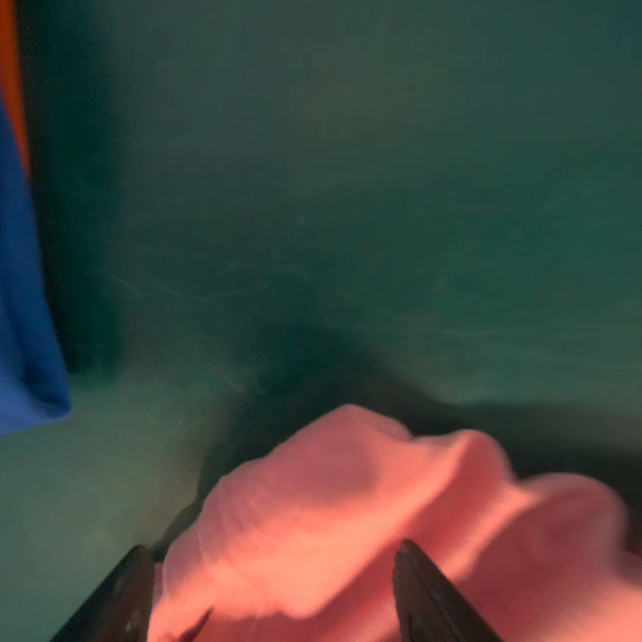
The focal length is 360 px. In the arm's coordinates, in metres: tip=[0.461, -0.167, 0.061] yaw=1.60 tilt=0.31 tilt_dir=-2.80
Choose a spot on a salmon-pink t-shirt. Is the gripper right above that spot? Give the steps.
Salmon-pink t-shirt: pixel (318, 512)
Going straight down, the gripper lands at: (273, 508)
Gap right in the picture: about 0.013 m
Gap up in the picture: about 0.000 m
Picture right, in the arm's axes = (cos(yaw), sin(yaw)) = (cos(1.60), sin(1.60)) = (-0.029, 1.000)
Picture up, in the arm's axes = (-sin(yaw), cos(yaw)) = (-1.000, -0.029)
Move = gap right * picture right + gap up * picture up = 0.013 * (-0.029, 1.000) + 0.000 * (-1.000, -0.029) = (0.000, 0.013) m
Target = tip + move = (0.461, -0.167) + (0.000, 0.013) = (0.461, -0.154) m
Distance to move = sqrt(0.000^2 + 0.013^2) = 0.013 m
Lined up (within 0.02 m)? 0.013 < 0.02, so yes
